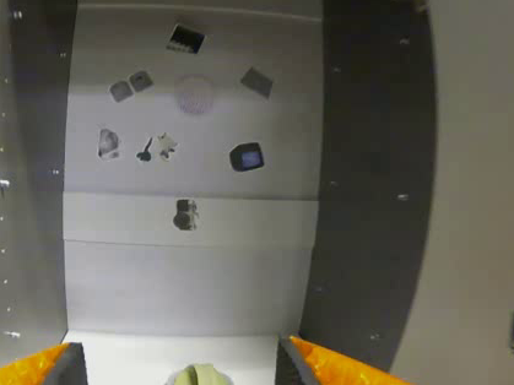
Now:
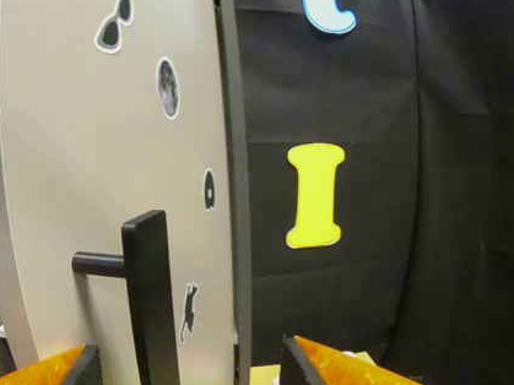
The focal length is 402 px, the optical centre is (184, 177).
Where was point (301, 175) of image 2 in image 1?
hidden
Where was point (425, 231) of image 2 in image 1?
hidden
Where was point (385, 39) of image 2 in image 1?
hidden
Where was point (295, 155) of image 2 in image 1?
hidden
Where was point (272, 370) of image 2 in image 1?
out of view
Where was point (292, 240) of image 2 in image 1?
hidden
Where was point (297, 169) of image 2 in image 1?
hidden
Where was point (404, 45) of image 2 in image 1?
hidden
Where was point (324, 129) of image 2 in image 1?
hidden
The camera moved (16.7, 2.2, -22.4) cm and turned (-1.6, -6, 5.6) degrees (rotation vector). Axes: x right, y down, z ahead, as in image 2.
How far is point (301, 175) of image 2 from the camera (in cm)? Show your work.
Match in image 1: hidden, so can't triangulate
Estimated depth: about 101.0 cm
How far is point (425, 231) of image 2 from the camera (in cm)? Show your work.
Match in image 1: hidden, so can't triangulate
Estimated depth: about 101.1 cm
